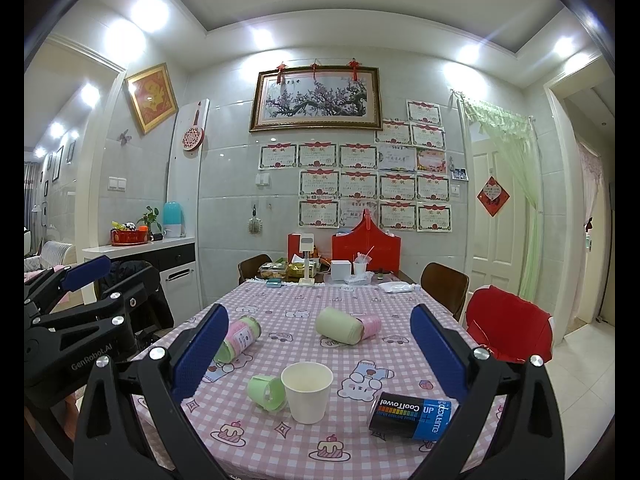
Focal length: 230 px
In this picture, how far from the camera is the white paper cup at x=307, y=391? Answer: The white paper cup at x=307, y=391 sits about 9.6 in away.
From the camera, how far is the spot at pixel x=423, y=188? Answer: Maybe 56.2 in.
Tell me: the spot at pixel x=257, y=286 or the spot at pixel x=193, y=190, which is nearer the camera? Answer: The spot at pixel x=257, y=286, by the look of it.
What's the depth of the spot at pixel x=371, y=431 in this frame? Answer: I'd estimate 9.5 in.
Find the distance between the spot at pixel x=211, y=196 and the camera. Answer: It's roughly 62.3 in from the lens.
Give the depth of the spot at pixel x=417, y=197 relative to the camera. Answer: Its depth is about 56.6 in.
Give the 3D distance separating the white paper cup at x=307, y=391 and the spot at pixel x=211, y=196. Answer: About 64.8 in, straight-line.
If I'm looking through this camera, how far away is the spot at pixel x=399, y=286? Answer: Estimated at 36.6 in.
